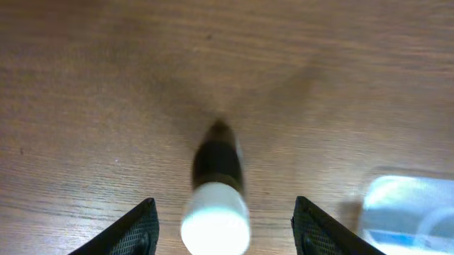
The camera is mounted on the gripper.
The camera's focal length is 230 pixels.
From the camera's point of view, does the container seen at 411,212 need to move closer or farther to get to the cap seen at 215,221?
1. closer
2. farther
1.
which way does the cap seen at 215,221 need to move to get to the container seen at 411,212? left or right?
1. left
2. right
2.
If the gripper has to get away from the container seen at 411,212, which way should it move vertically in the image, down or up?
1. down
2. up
2.
